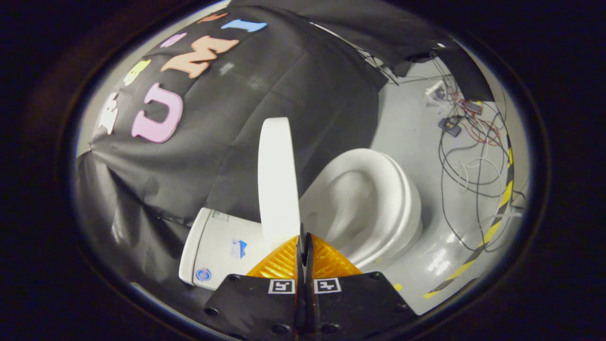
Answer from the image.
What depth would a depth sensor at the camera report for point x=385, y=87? 101.1 centimetres
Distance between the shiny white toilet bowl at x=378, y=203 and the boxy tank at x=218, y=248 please 42.6 centimetres
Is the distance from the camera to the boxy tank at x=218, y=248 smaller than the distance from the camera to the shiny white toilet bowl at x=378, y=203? nope
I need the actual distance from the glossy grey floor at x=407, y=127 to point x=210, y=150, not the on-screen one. 100.6 centimetres
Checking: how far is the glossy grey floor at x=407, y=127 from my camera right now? 69.2 centimetres
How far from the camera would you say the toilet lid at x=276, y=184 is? 13.0 centimetres
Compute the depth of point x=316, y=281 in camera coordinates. 6.6 centimetres
